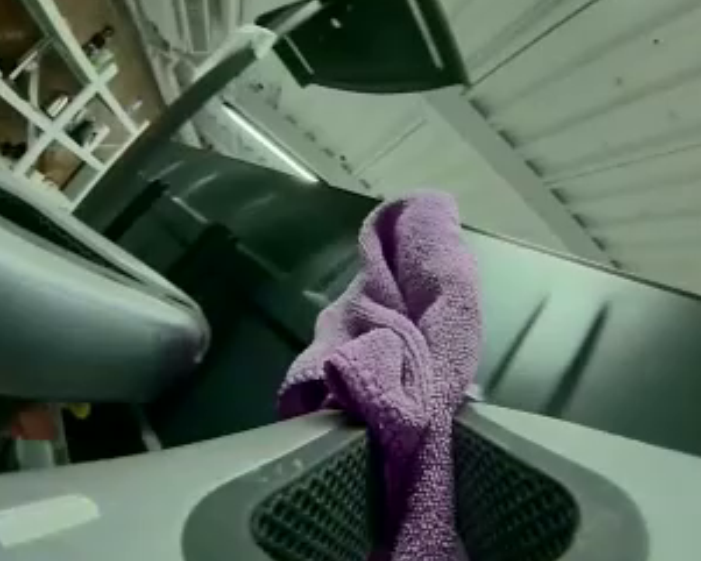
please estimate depth for point 126,10
Round it. Use a full sentence. Point 126,10 sits 216 cm from the camera.
What's nearer the camera in this picture, point 613,12 or the cloth near 401,413? Use a full sentence. Between point 613,12 and the cloth near 401,413, the lens is nearest to the cloth near 401,413.
How big is the depth gap between point 480,140 and point 371,513? Round it. Use a full sentence. Point 480,140 is more remote from the camera than point 371,513 by 149 cm.
